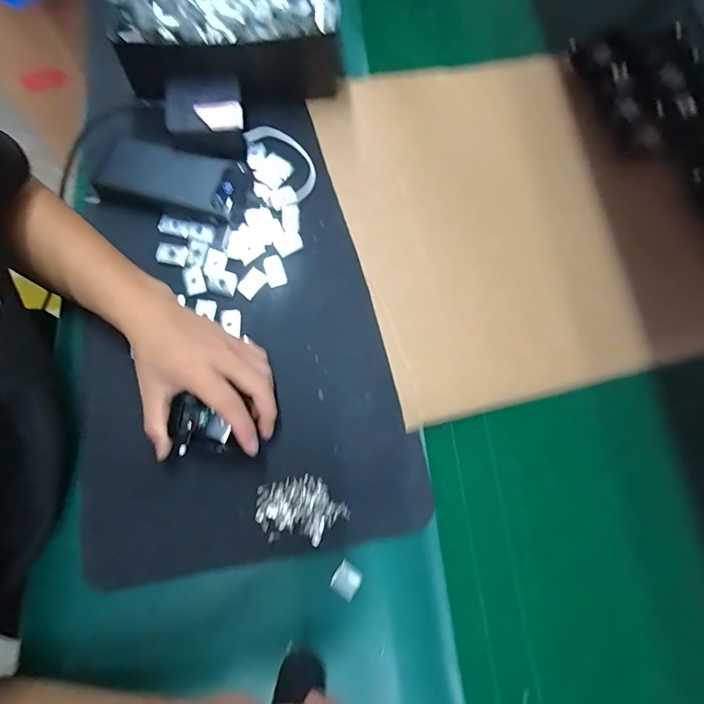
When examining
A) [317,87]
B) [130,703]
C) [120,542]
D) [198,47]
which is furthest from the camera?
[317,87]

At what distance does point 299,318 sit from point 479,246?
20.6 cm

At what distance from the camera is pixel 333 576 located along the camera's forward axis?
0.35m

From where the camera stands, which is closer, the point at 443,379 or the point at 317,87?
the point at 443,379

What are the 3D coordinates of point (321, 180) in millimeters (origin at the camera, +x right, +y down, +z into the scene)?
(-35, -193, 466)

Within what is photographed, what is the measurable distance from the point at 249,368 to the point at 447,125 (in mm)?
388

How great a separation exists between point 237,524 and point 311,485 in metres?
0.07

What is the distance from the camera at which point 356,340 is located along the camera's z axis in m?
0.41

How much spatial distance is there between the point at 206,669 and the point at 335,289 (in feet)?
1.12

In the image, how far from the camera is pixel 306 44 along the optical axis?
0.44 metres

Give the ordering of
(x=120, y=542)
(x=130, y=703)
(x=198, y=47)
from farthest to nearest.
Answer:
1. (x=198, y=47)
2. (x=120, y=542)
3. (x=130, y=703)

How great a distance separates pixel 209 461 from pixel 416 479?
185mm

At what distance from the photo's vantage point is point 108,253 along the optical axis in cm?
37.4

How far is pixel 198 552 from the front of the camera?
1.159 ft

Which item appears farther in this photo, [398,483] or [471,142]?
[471,142]

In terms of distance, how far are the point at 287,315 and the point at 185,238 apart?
13.7 centimetres

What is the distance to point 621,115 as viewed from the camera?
52.3cm

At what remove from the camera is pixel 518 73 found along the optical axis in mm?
557

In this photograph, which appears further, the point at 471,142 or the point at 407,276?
the point at 471,142

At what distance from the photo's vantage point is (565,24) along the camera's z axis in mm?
1143

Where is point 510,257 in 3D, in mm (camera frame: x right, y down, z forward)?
(166, -99, 444)

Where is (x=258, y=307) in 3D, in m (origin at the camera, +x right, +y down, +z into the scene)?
(-0.094, -0.045, 0.418)

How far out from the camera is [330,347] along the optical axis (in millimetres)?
412
